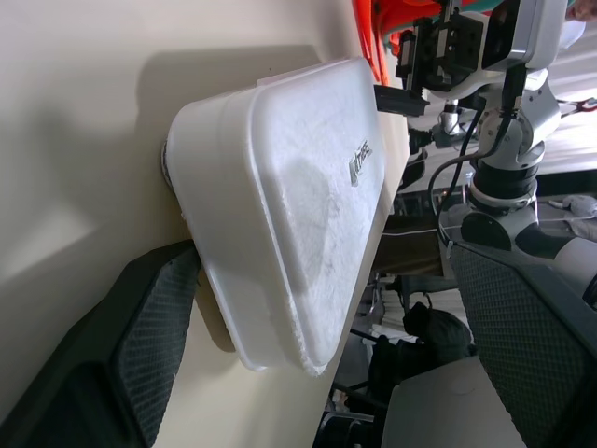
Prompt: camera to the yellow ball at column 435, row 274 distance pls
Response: not in the image

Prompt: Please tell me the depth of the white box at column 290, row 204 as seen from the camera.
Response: about 8.3 cm

